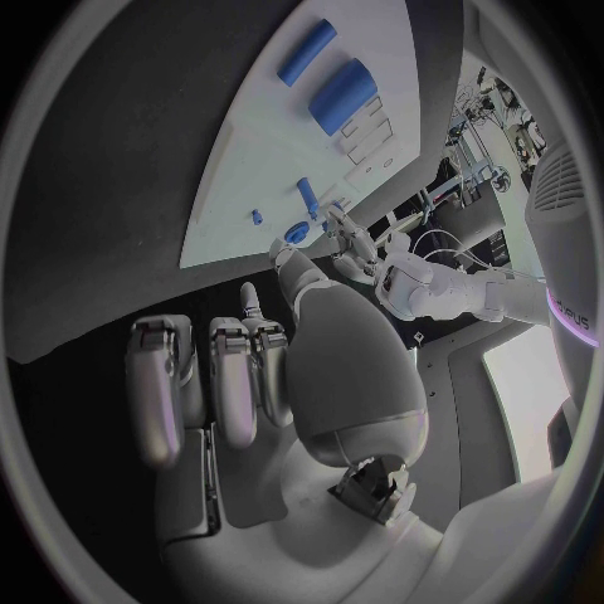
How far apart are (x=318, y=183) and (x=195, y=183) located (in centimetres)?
18.1

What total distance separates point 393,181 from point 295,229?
0.299m

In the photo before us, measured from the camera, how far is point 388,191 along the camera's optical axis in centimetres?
43.1

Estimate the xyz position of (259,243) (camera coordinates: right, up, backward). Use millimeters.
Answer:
(-79, 97, -342)

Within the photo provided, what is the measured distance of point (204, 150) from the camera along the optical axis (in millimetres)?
120

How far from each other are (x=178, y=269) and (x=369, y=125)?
34.0cm

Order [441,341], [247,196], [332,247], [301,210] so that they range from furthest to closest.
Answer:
[441,341]
[332,247]
[301,210]
[247,196]

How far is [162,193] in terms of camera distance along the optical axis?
12.7cm

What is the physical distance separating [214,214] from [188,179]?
46 millimetres

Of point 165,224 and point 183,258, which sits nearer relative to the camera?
point 165,224

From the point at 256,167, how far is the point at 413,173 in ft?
1.541

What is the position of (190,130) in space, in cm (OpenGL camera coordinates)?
(-8.8, 11.3, -9.6)

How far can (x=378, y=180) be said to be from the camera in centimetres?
32.0

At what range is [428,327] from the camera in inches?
92.16

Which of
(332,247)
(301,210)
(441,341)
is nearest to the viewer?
(301,210)

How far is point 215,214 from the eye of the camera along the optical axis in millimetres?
175

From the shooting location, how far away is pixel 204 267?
12.14 inches

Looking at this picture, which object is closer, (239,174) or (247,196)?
(239,174)

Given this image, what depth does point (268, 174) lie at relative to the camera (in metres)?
0.169

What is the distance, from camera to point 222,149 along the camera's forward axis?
0.374ft

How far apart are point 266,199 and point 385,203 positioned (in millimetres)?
500

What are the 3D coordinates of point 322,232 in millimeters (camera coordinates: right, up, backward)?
(74, 164, -482)

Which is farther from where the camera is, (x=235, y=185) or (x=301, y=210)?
(x=301, y=210)
